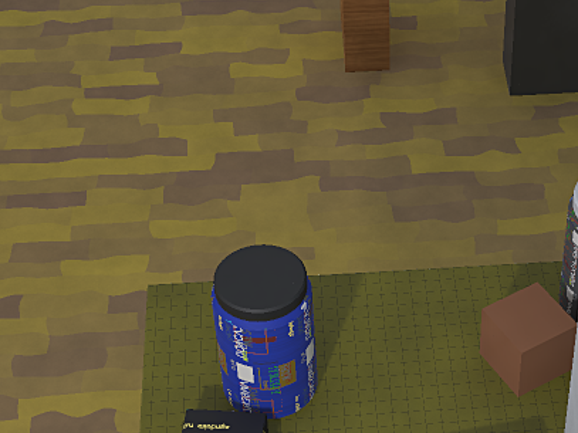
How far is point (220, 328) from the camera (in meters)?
1.30

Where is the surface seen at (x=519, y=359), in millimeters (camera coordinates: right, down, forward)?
(202, 126, 1330)

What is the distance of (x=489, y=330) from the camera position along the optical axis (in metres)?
1.36

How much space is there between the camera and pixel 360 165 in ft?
8.87

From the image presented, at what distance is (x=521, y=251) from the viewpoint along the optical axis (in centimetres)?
253.3

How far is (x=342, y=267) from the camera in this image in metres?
2.53

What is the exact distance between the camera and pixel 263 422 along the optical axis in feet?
4.34

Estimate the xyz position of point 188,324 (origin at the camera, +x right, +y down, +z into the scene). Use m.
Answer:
(-0.095, 0.102, 1.447)

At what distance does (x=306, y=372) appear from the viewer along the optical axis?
1335 mm

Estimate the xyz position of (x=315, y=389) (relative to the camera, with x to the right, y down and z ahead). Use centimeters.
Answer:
(2.4, 15.6, 137.4)

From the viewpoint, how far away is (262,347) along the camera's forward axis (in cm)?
128.5

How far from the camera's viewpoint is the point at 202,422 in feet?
4.35
